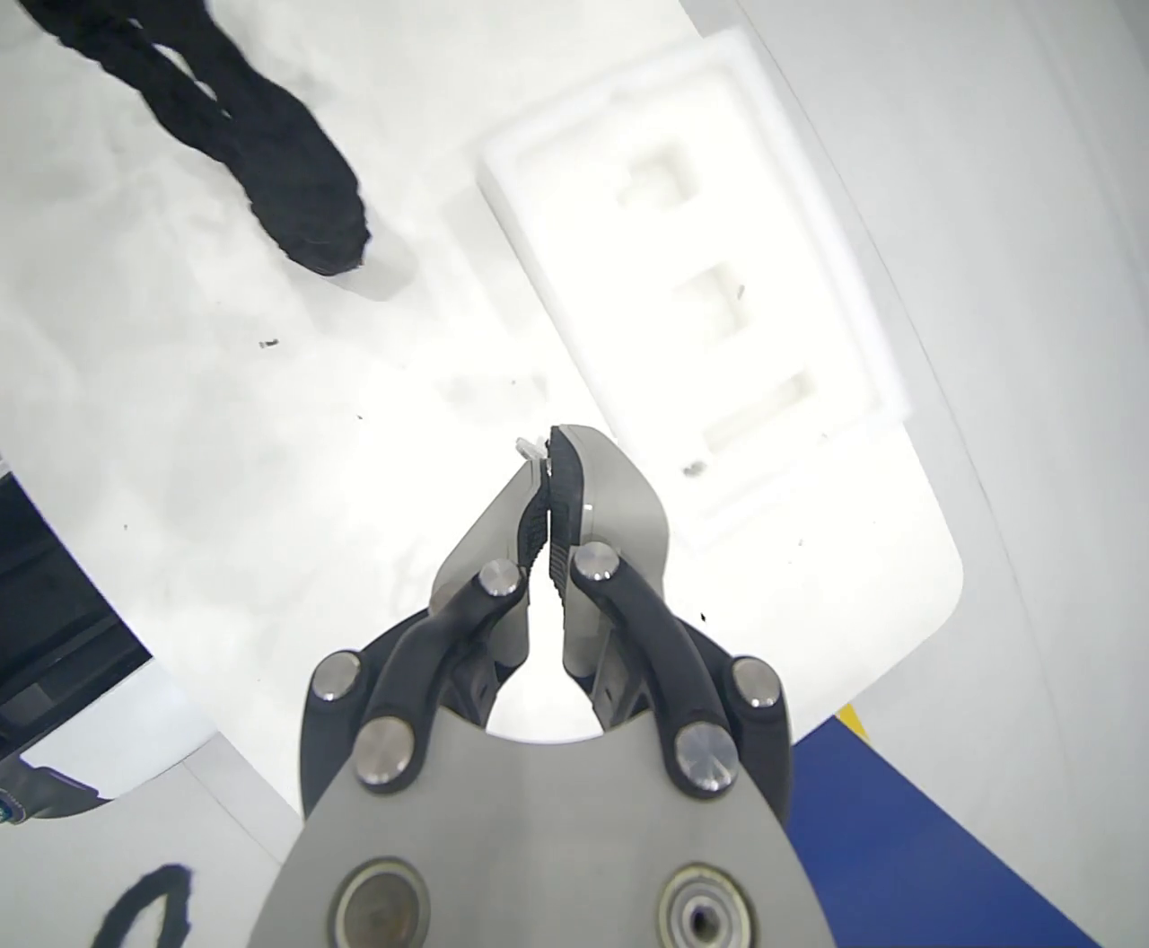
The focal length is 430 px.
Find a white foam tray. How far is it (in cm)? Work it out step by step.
Position in the image: (664, 212)
Edges: (597, 82), (808, 473)
Span in pixels = √((808 - 597)² + (473 - 82)²) = 444 px
Actual span ≈ 30.6 cm
Distance = focal length · actual span / span in pixels = 430 · 30.6 / 444 = 29.6 cm
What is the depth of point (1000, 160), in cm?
100.5
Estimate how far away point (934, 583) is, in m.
0.39
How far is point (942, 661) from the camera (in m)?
1.11
